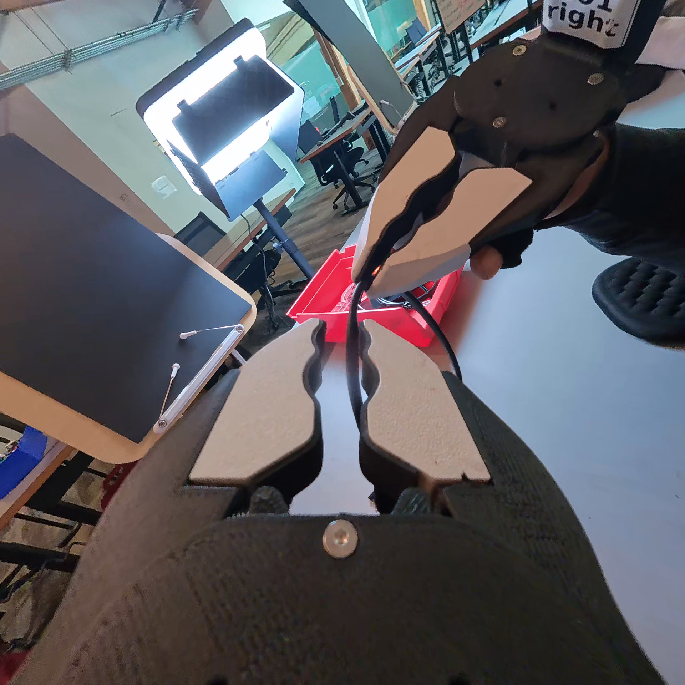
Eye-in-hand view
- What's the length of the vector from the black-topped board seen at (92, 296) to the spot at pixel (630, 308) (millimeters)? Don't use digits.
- seven hundred thirteen millimetres
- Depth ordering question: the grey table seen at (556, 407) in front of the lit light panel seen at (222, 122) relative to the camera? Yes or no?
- yes
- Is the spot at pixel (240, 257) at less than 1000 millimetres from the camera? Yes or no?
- no
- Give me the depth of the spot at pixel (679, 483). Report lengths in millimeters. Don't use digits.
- two hundred twenty-nine millimetres
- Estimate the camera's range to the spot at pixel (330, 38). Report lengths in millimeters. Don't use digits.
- eight hundred twenty-three millimetres
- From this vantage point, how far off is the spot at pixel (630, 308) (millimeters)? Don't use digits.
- three hundred eighteen millimetres
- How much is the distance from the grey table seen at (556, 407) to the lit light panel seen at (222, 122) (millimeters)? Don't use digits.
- five hundred sixty millimetres
